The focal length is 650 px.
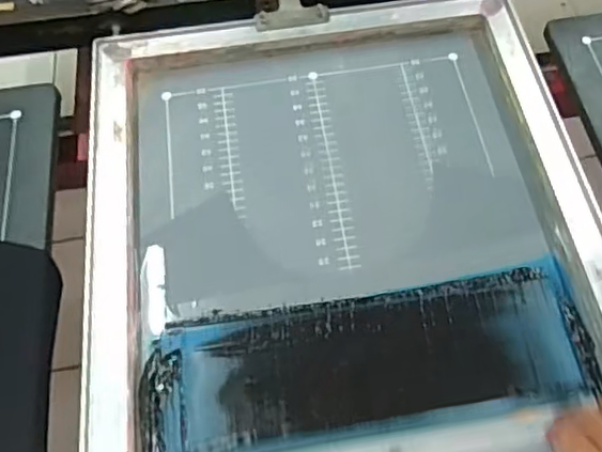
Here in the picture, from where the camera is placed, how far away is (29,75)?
1645mm

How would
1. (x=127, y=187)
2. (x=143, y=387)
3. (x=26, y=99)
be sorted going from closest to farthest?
(x=143, y=387), (x=127, y=187), (x=26, y=99)

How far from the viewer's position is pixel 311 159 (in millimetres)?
654

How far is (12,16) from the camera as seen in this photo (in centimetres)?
75.0

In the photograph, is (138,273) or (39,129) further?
(39,129)

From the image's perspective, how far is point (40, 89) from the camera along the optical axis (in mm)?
720

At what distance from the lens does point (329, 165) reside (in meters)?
0.65

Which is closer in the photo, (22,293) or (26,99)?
(22,293)

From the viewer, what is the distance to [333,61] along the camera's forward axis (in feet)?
2.29

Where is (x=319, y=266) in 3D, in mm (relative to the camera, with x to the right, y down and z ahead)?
(19, 36, 603)

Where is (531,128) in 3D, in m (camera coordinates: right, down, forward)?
(0.233, -0.098, 0.625)

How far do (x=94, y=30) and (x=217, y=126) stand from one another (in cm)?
18.9

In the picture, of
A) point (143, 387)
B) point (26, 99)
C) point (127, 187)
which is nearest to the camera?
point (143, 387)

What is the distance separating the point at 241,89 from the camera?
2.287ft

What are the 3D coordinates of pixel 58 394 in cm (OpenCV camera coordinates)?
(-21.0, 14.6, 60.0)

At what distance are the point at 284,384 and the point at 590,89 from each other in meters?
0.45

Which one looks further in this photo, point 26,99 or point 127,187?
point 26,99

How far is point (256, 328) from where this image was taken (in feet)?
1.91

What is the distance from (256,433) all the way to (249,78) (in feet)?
1.19

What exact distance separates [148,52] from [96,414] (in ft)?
1.22

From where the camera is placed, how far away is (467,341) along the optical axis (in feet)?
1.83

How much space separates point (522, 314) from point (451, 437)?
14.0 centimetres

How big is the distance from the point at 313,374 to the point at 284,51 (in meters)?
0.34
